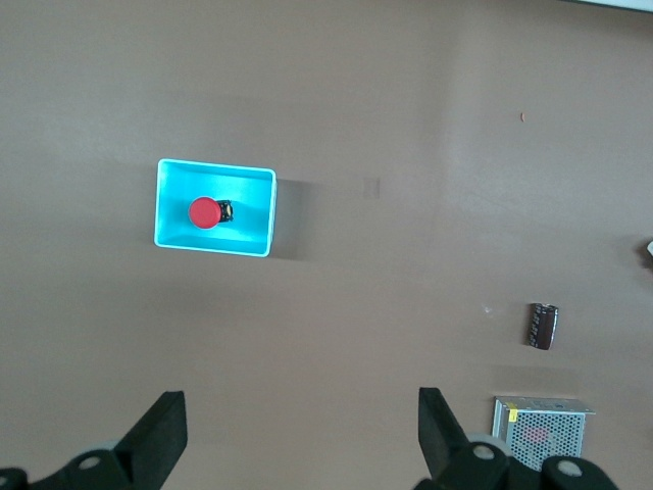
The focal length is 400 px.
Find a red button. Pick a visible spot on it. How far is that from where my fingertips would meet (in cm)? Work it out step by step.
Where the fingertips would meet: pixel (304, 399), depth ≈ 16.4 cm
Red button: pixel (205, 211), depth ≈ 48.4 cm
Forward = object depth − fingertip depth = 48.4 − 16.4 = 32.0 cm
Right of the fingertips ≈ -14.2 cm
Down from the fingertips ≈ -10.8 cm
Distance = √(forward² + right² + down²) = √(32.0² + (-14.2)² + (-10.8)²) = 36.6 cm
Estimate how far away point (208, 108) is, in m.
0.54
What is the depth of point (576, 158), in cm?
55.1
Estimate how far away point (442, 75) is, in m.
0.54
